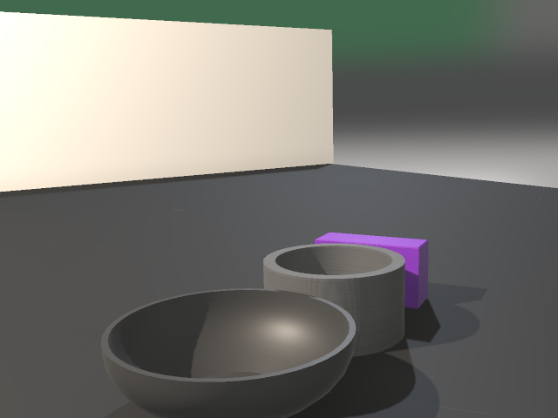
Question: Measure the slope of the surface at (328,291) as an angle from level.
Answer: 90 deg

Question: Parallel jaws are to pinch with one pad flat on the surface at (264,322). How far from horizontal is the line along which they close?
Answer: 34 deg

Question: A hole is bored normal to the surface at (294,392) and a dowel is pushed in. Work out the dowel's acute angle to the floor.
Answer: 12 deg

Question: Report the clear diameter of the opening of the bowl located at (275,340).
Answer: 11.7 cm

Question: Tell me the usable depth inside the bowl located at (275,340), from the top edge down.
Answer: 3.7 cm

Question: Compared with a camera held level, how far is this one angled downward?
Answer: 10 deg

